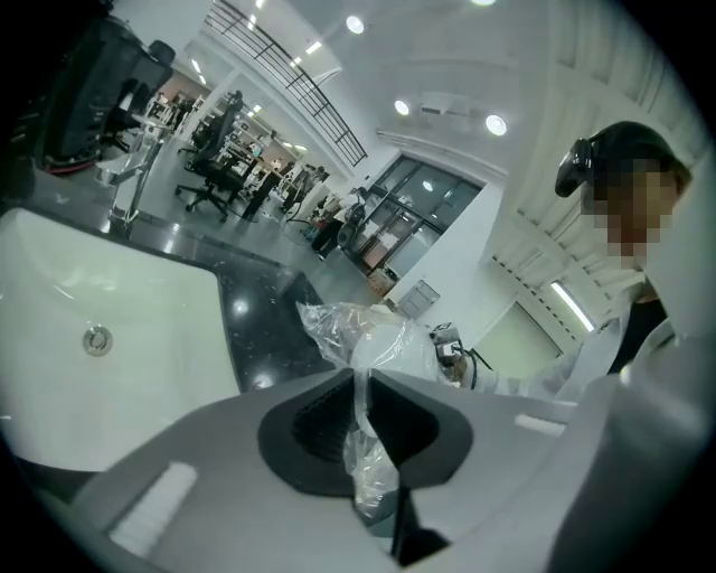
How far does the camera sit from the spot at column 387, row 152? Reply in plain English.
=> I'd estimate 5.34 meters.
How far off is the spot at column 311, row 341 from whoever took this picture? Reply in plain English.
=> Roughly 0.33 meters from the viewpoint.
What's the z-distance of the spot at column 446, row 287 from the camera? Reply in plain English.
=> The camera is 3.73 meters from the spot at column 446, row 287.
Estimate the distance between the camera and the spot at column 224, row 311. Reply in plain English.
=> Roughly 0.24 meters from the viewpoint.
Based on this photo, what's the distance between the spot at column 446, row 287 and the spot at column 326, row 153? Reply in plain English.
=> Just about 5.74 meters.
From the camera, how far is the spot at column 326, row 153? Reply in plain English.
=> Close to 4.90 meters.
